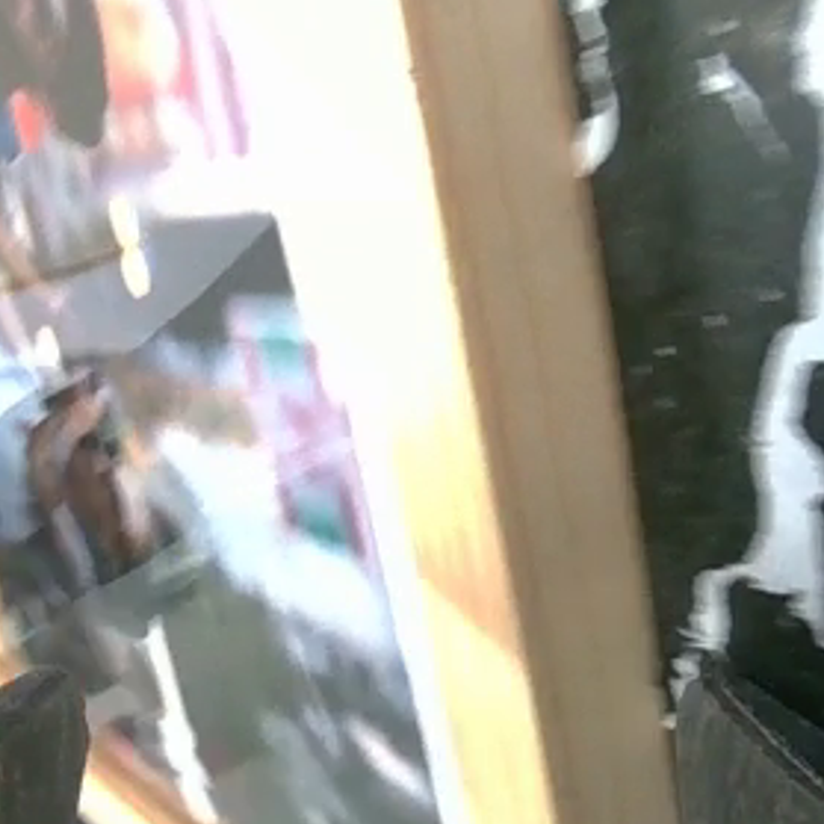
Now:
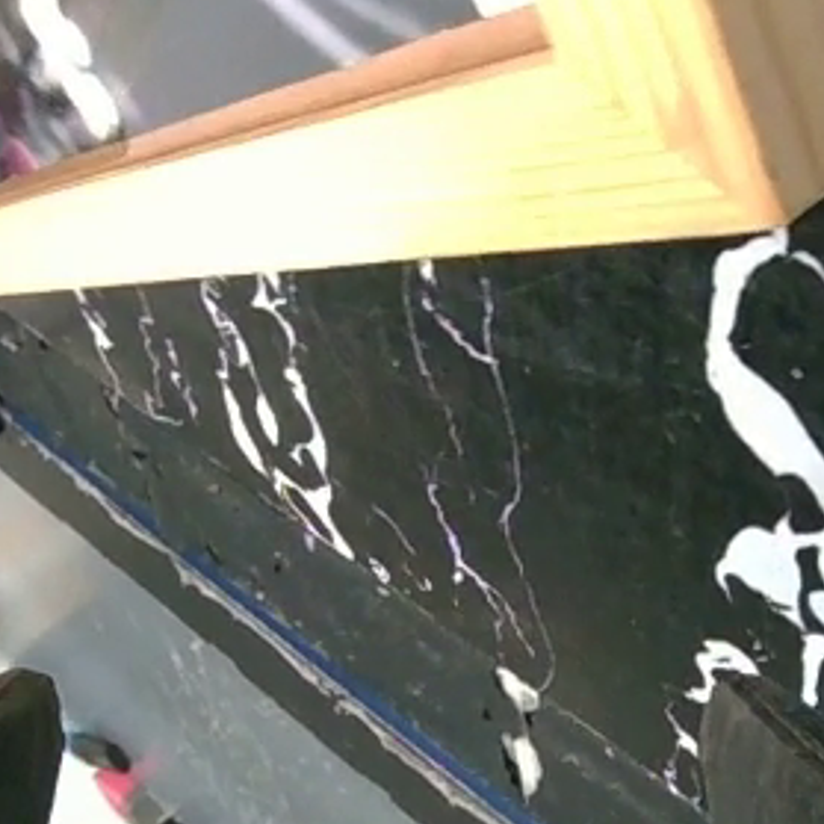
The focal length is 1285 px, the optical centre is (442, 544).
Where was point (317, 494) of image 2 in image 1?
out of view
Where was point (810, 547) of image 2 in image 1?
out of view
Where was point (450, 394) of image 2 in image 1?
out of view
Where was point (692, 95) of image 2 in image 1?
out of view
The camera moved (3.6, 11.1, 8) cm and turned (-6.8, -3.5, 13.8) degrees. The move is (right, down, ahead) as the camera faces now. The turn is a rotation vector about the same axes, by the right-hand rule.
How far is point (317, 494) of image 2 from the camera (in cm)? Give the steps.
In image 1: out of view, so can't triangulate
Estimated depth ≈ 29.4 cm
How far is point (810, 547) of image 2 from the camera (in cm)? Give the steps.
In image 1: out of view, so can't triangulate
Estimated depth ≈ 17.2 cm
